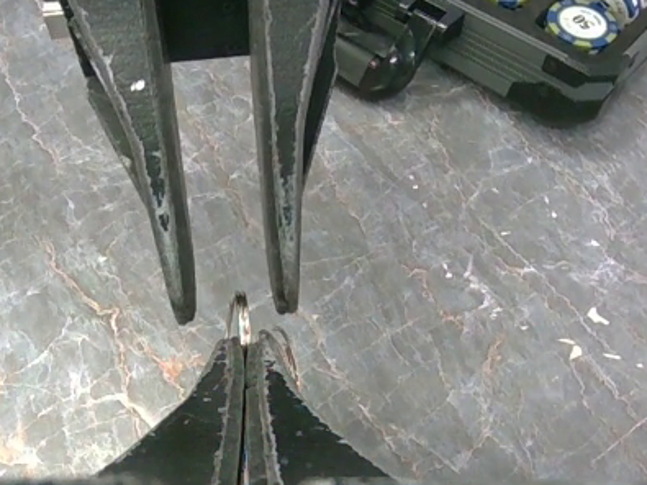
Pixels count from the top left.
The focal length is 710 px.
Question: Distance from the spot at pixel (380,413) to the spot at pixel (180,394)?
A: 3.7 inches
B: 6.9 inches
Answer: A

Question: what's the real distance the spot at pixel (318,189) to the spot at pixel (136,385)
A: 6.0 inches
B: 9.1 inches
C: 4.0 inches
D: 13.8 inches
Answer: A

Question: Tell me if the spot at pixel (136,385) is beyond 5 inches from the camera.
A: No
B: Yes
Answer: B

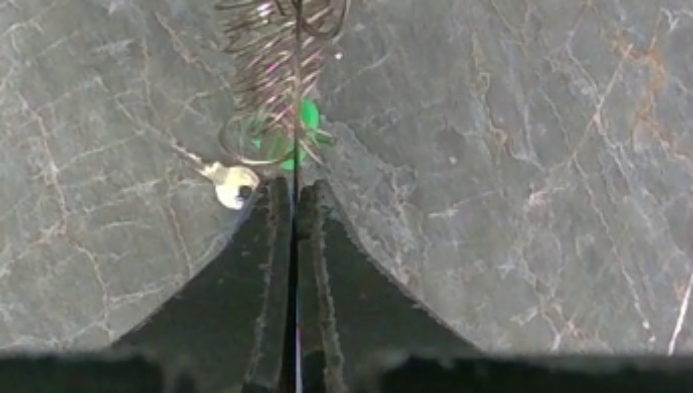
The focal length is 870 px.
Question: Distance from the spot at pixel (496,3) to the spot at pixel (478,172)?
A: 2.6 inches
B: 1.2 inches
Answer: A

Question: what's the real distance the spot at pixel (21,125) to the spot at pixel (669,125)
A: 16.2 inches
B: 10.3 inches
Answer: B

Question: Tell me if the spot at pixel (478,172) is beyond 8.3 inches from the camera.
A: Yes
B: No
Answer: A

